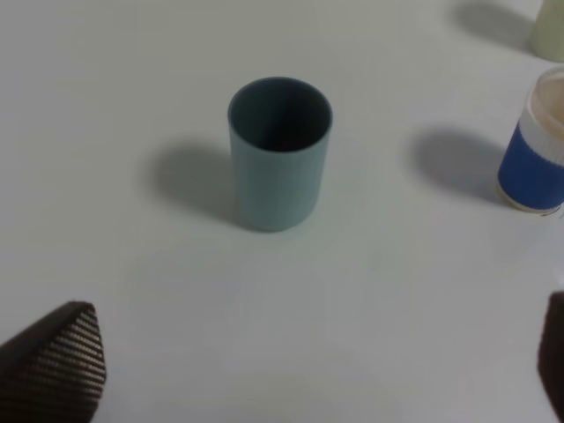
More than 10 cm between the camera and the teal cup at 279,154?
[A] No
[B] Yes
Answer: B
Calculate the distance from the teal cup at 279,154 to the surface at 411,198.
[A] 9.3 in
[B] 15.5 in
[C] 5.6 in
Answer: C
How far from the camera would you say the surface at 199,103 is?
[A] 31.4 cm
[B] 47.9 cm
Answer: B
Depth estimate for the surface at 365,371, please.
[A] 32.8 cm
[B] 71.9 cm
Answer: A
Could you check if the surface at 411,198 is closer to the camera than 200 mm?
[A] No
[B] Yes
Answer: A
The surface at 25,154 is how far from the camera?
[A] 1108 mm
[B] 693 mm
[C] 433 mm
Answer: C
